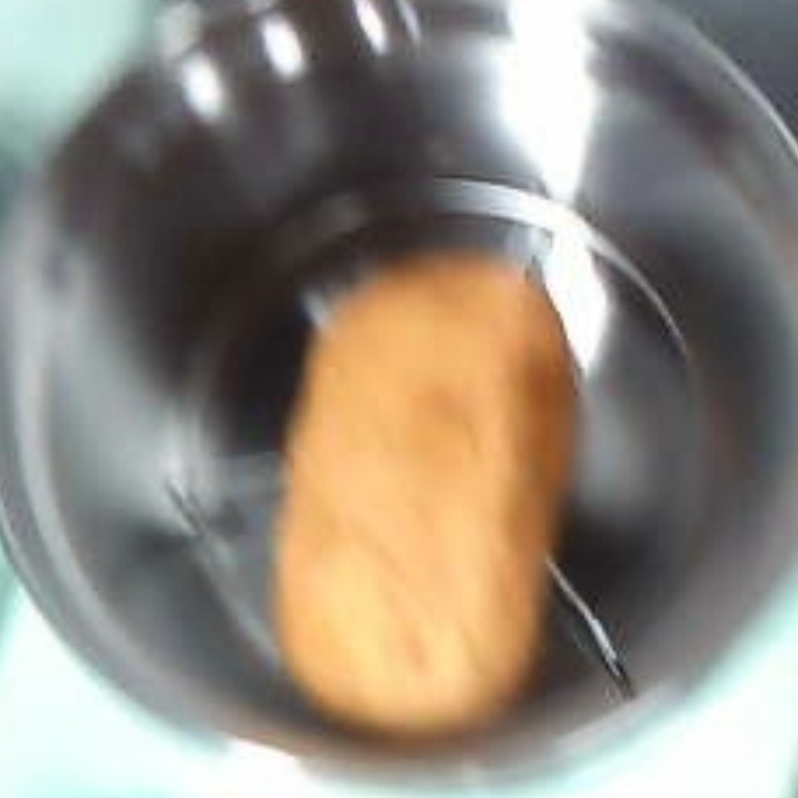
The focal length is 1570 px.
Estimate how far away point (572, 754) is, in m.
0.260
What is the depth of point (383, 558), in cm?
27.4
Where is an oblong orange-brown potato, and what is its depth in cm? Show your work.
Pixel: (428, 442)
Opposite edges: (383, 729), (462, 252)
Apparent size = sqrt((462 - 383)^2 + (729 - 252)^2) = 483 px
Real size ≈ 8.8 cm
Distance from the camera = focal length * real size / apparent size = 1570 * 8.8 / 483 = 28.6 cm
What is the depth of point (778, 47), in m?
0.430
